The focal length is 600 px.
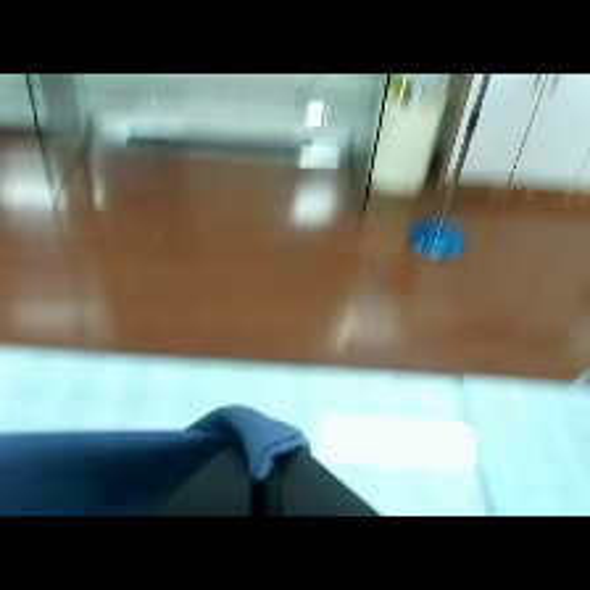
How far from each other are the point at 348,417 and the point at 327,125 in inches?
29.76

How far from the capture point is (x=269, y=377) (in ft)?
2.938

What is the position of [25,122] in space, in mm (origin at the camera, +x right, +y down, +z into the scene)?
(-522, -464, 1366)

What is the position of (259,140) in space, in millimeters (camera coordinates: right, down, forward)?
(8, -430, 1388)

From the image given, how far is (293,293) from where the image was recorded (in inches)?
40.70

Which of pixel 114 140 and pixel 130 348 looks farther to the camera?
pixel 114 140

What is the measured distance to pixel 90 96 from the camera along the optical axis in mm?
1354

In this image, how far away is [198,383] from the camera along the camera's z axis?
2.891ft

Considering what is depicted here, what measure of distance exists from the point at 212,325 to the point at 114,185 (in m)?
0.457

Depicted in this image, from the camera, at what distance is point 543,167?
1310 mm

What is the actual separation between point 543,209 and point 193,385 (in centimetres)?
86.1

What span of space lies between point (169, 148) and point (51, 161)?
26.0cm

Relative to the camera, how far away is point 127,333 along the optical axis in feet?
3.106

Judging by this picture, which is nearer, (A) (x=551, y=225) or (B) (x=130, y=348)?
(B) (x=130, y=348)

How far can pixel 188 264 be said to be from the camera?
1.076 m

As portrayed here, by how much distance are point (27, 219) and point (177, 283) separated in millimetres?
341

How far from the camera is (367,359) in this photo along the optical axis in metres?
0.934

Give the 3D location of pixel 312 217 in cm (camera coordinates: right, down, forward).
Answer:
(11.1, -22.0, 120.3)

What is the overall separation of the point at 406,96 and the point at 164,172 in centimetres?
51.5

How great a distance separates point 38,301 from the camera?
987 mm
